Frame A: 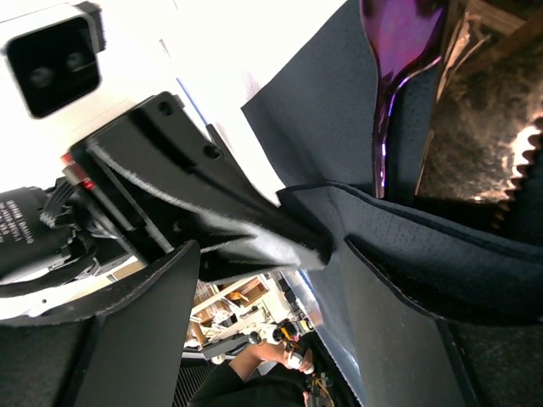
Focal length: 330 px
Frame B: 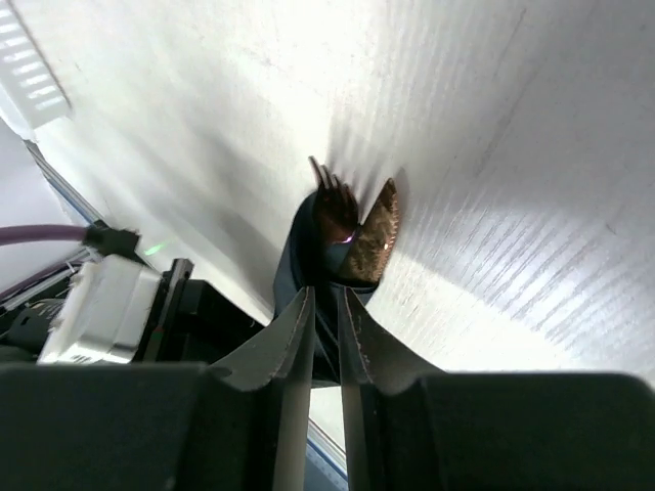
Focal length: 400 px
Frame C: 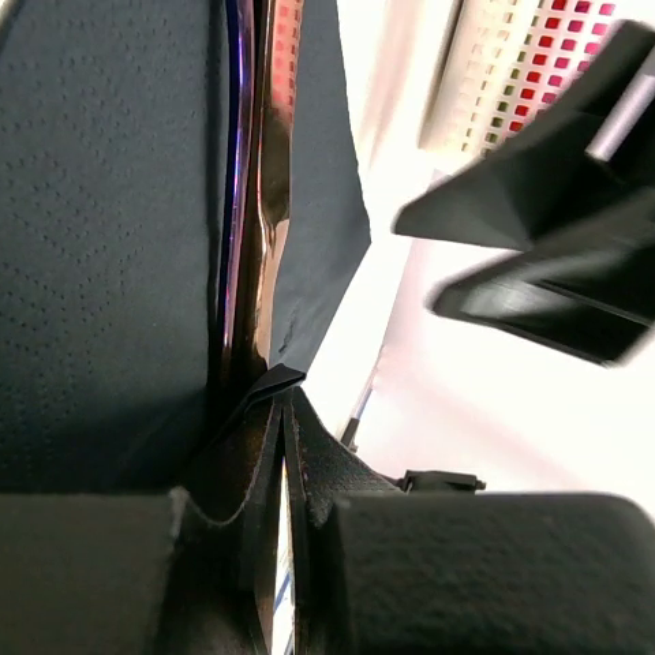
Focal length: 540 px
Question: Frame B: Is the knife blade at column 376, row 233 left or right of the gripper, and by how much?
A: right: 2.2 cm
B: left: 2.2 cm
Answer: A: right: 2.2 cm

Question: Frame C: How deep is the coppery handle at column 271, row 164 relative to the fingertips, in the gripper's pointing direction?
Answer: 1.2 cm.

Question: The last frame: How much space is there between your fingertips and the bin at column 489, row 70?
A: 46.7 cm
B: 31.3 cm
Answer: B: 31.3 cm

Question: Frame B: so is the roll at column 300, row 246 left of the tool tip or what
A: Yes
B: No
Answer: A: Yes

